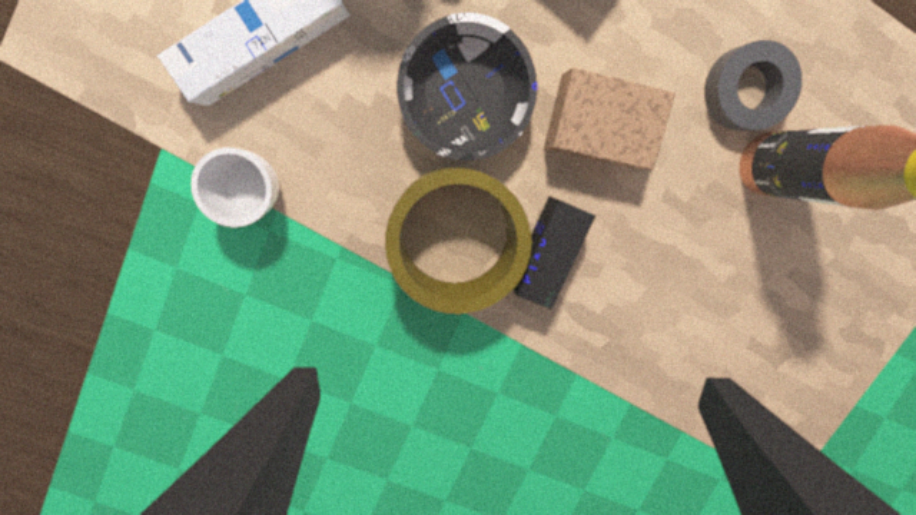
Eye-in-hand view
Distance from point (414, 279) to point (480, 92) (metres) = 0.137
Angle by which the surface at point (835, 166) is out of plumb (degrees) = 0
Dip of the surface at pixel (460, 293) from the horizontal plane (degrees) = 89
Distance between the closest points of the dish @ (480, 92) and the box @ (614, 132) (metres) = 0.018
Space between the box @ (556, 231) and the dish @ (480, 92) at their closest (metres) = 0.048
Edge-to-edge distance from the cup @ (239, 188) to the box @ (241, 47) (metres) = 0.034
